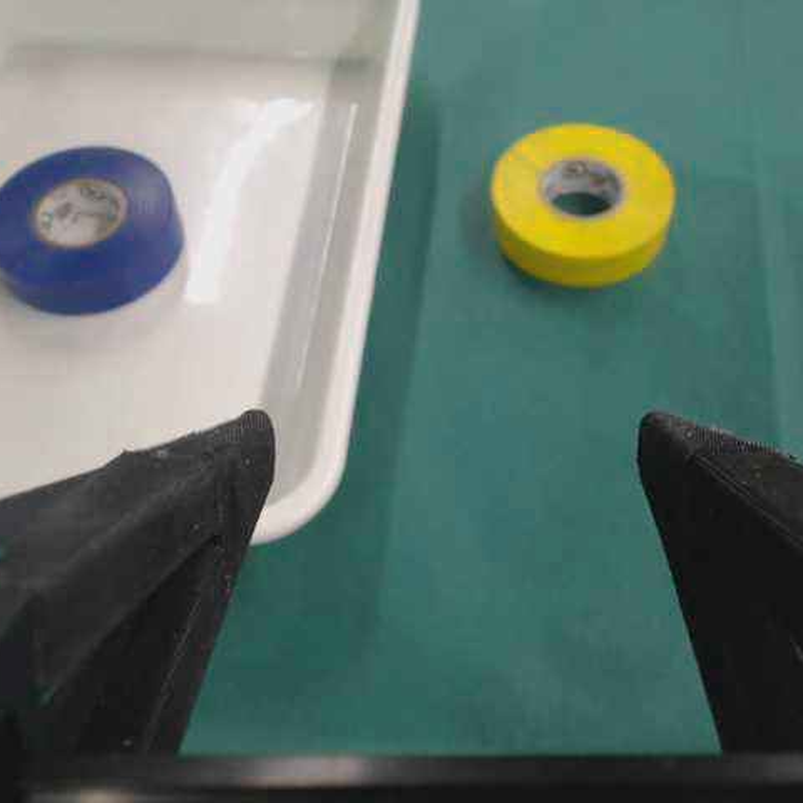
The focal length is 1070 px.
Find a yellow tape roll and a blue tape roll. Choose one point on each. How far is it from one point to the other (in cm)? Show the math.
Yellow tape roll: pixel (583, 193), depth ≈ 45.4 cm
Blue tape roll: pixel (81, 230), depth ≈ 43.7 cm
Difference in the image plane ≈ 20.9 cm
Depth difference = 45.4 - 43.7 = 1.7 cm
Total distance = sqrt(difference in the image plane^2 + depth difference^2) = sqrt(20.9^2 + 1.7^2) = 21.0 cm
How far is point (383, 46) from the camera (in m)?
0.473
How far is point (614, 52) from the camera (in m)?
0.512
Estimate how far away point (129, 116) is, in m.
0.486
